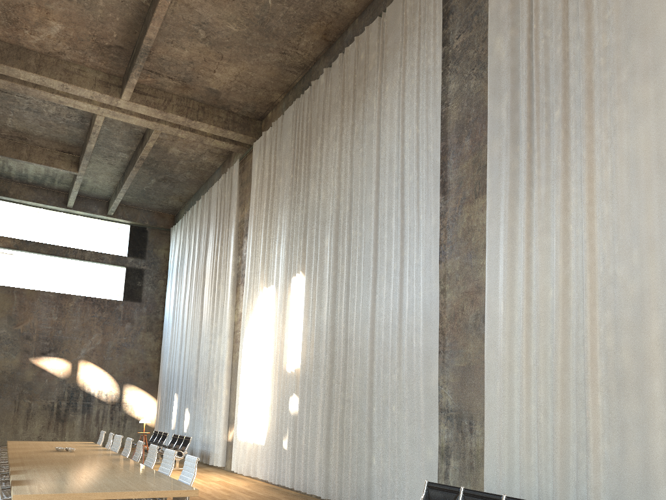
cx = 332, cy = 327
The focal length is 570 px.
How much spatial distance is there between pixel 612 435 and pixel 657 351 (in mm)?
904

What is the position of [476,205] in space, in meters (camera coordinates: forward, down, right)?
(7.73, -1.65, 1.94)

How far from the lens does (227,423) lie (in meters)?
15.2

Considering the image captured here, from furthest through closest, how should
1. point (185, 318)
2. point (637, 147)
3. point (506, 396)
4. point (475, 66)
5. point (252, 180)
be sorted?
1. point (185, 318)
2. point (252, 180)
3. point (475, 66)
4. point (506, 396)
5. point (637, 147)

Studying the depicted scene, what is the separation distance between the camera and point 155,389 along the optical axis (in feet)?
74.1

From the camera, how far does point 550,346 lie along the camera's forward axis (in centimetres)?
625

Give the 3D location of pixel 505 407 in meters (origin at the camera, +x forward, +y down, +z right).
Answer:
(6.64, 0.93, 2.00)

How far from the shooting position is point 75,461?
7.81m

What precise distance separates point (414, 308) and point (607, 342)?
3.17m

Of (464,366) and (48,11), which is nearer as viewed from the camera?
(464,366)

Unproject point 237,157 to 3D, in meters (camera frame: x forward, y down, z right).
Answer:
(17.04, -5.05, -2.84)

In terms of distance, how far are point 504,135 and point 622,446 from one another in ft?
13.1

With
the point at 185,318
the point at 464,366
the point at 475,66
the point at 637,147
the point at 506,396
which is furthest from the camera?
the point at 185,318

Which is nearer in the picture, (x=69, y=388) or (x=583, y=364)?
(x=583, y=364)

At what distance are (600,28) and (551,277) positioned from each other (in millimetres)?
2679

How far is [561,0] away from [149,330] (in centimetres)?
1938

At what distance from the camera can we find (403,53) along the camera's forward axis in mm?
9396

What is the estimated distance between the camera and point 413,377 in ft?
27.1

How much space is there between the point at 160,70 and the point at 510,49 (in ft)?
30.1

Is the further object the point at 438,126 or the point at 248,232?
the point at 248,232

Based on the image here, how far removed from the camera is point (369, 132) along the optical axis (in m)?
10.1

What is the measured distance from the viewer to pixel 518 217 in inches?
272

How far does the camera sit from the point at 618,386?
5483mm
